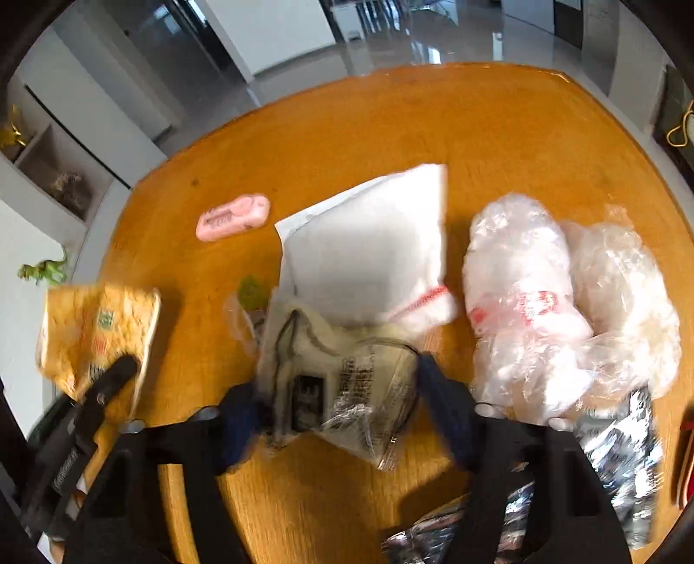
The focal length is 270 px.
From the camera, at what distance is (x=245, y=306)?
0.482ft

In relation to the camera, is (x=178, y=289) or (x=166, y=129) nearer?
(x=178, y=289)

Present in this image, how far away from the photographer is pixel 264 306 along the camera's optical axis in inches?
5.62

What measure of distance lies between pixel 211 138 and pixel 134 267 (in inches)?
7.44

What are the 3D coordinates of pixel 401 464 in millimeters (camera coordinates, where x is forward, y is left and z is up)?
(94, -24, -73)

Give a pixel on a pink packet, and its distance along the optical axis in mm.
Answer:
[231,216], 168 mm

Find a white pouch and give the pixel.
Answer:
(372, 247)

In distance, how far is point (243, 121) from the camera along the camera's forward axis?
0.258m

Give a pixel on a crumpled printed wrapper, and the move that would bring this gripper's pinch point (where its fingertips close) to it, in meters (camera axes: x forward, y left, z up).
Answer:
(347, 382), offset (-0.028, 0.001, 0.001)

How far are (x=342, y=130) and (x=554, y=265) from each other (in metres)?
0.183

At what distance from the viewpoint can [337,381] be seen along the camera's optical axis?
102mm

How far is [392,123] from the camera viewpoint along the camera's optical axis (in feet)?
0.574

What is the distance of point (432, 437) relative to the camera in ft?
0.313

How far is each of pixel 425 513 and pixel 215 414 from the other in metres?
0.095

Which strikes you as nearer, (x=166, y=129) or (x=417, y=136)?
(x=417, y=136)

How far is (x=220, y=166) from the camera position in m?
0.225

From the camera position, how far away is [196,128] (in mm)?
1492

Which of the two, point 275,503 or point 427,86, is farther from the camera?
point 427,86

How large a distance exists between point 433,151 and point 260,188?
0.426 feet

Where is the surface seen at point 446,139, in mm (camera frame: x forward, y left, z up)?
(154, -70, 107)
